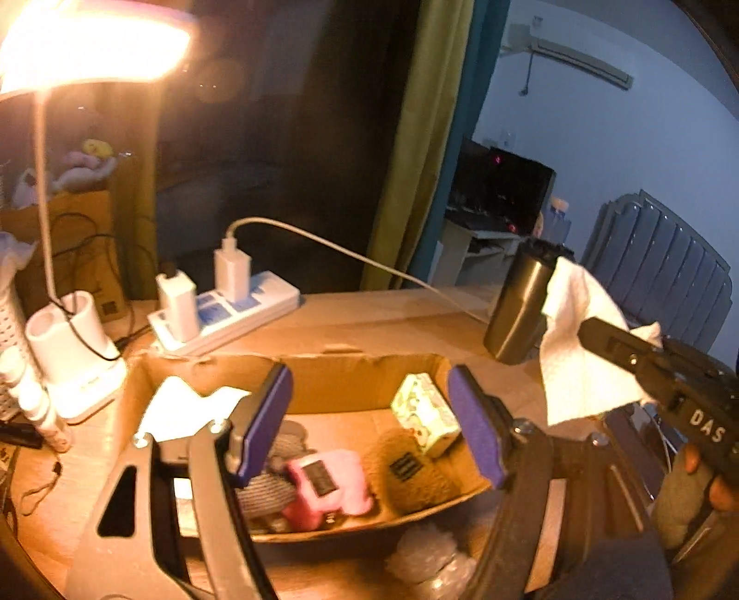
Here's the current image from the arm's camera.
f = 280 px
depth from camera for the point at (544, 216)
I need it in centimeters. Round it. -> 40 cm
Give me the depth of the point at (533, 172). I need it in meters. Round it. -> 1.33 m
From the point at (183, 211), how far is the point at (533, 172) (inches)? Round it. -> 66 in
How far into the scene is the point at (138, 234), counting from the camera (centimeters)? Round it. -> 30 cm
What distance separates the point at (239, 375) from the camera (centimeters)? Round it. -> 19 cm
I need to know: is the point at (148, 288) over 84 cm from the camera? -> no
